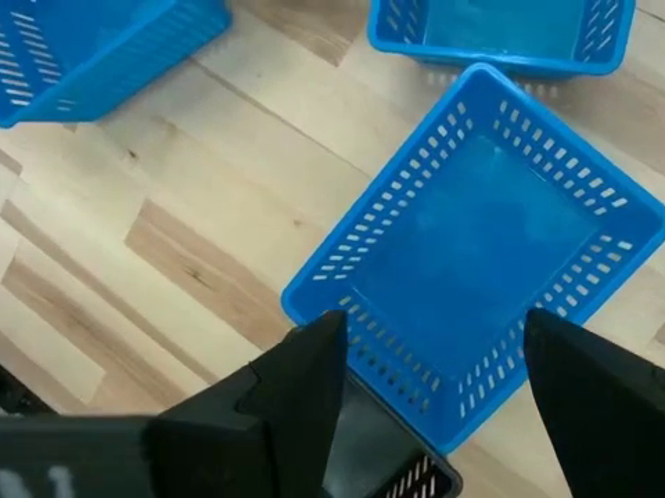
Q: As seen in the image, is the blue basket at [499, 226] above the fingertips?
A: Yes.
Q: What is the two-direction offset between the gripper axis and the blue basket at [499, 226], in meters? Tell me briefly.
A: The gripper should go 0.049 meters right and 0.022 meters down.
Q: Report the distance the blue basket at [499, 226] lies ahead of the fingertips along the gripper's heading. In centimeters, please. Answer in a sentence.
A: The axial distance from the jaws to the blue basket at [499, 226] is 15.2 centimeters.
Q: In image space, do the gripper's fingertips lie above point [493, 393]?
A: Yes.
